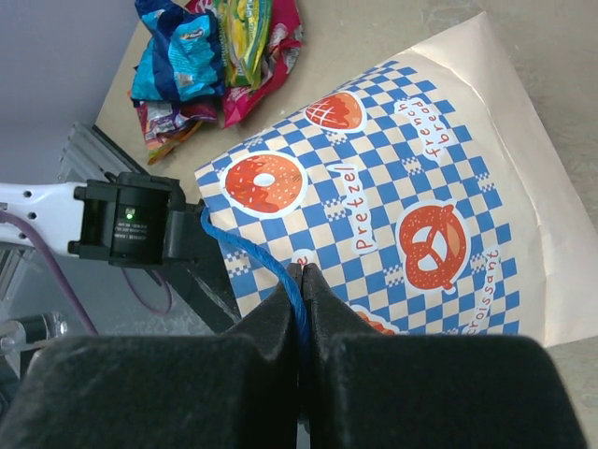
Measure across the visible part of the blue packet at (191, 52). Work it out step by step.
Actual span ≈ 12.1 cm
Edges: (145, 50), (221, 54)
Span in pixels = √((221 − 145)² + (54 − 50)²) = 76 px
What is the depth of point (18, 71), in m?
0.65
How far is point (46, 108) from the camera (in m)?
0.72
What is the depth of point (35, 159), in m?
0.76
